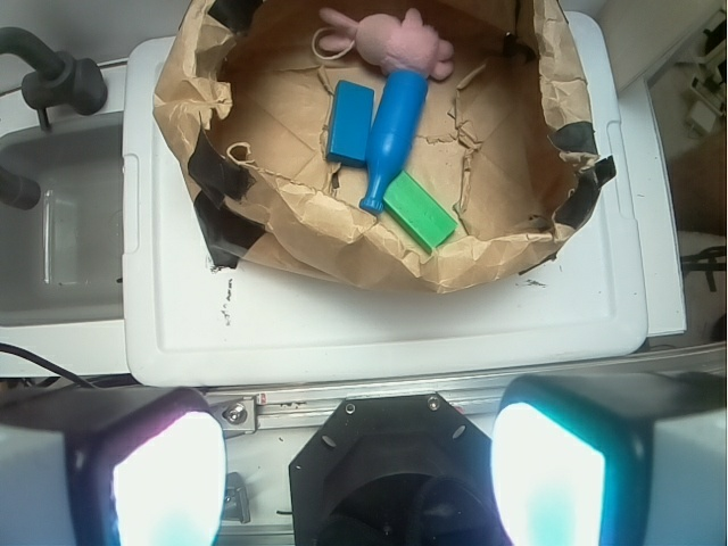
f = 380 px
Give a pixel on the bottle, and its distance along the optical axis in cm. [393, 131], 28 cm
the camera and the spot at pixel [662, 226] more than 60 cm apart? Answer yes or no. No
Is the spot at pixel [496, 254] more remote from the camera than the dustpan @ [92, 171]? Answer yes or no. I can't find the dustpan in this picture.
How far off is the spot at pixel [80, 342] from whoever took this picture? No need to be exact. 31 cm
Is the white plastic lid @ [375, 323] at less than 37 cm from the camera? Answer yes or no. Yes
